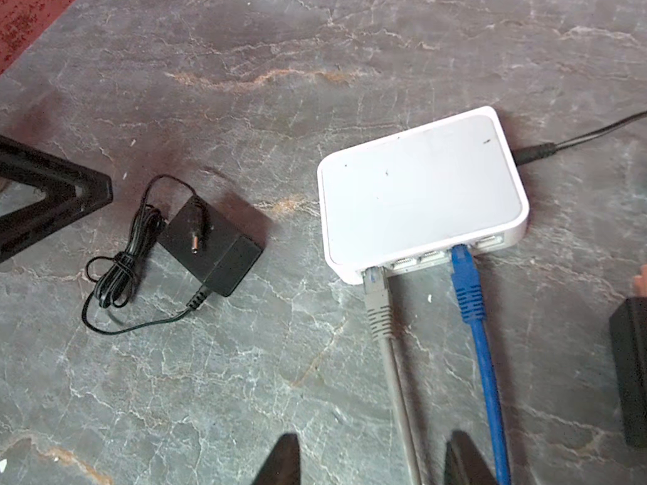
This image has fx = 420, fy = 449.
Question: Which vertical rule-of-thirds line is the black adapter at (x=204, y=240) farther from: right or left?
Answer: Right.

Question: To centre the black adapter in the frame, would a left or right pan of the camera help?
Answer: Left.

